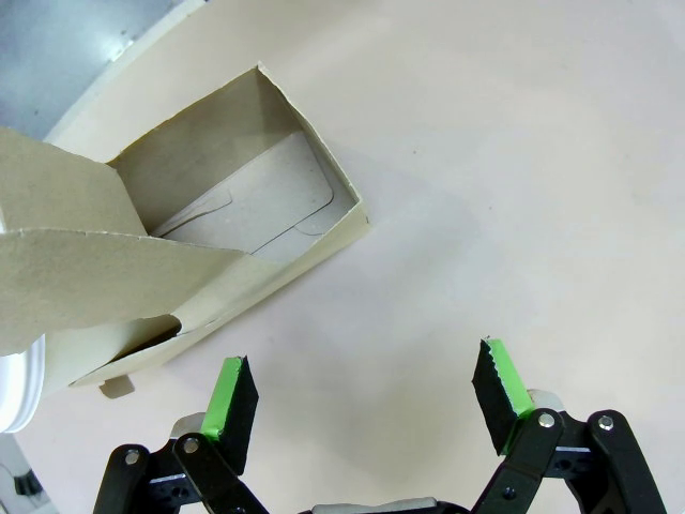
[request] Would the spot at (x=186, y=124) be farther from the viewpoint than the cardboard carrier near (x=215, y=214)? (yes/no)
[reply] no
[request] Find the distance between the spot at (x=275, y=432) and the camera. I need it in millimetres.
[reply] Depth: 243 millimeters.
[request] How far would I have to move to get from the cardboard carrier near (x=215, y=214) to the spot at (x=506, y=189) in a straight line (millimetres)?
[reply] It's about 195 millimeters.
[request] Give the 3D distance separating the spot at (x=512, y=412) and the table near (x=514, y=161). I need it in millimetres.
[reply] Close to 182 millimeters.
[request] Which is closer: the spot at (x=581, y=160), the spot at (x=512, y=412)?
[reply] The spot at (x=512, y=412).
